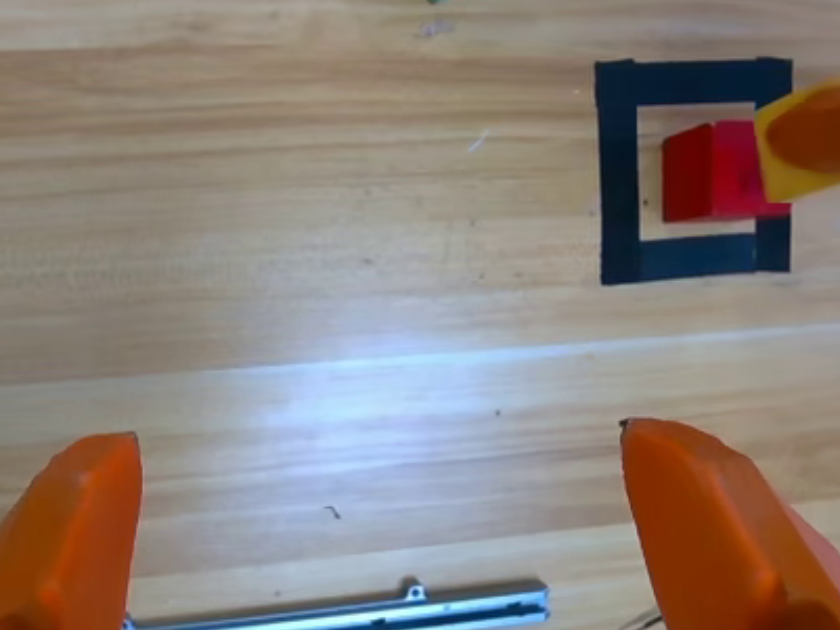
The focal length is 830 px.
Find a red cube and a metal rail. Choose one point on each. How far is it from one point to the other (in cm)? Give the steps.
Red cube: at (709, 162), depth ≈ 35.6 cm
Metal rail: at (415, 614), depth ≈ 38.6 cm
Offset in the image plane ≈ 23.9 cm
Depth offset = 38.6 - 35.6 = 3.0 cm
Straight-line distance = √(offset in the image plane² + depth offset²) = √(23.9² + 3.0²) = 24.1 cm
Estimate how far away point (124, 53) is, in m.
0.35
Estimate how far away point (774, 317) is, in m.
0.41
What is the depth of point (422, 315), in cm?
38.1
